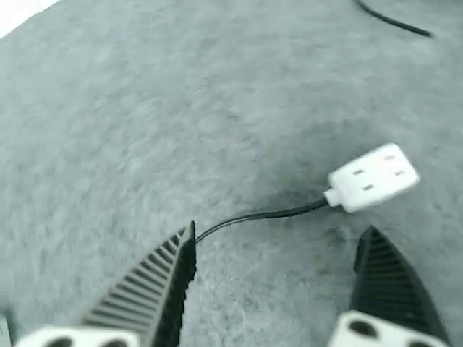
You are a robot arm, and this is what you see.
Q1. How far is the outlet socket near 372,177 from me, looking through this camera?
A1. It's roughly 21.5 cm from the lens.

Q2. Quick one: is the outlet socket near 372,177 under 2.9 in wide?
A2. Yes.

